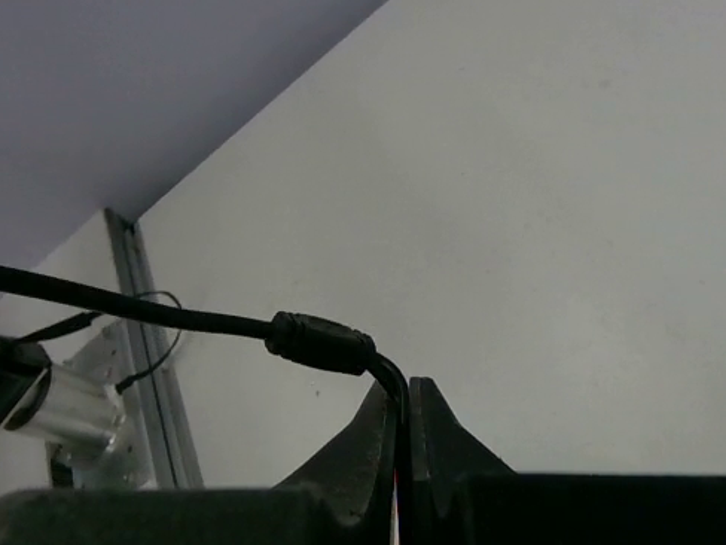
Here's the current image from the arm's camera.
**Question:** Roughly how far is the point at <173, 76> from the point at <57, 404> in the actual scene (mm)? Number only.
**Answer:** 380

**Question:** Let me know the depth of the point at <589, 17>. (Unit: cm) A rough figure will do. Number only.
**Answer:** 49

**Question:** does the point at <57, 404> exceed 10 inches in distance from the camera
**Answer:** yes

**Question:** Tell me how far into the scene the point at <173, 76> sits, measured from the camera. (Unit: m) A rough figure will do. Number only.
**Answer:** 0.68

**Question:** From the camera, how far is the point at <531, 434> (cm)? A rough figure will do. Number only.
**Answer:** 36

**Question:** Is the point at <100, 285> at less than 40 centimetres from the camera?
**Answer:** no

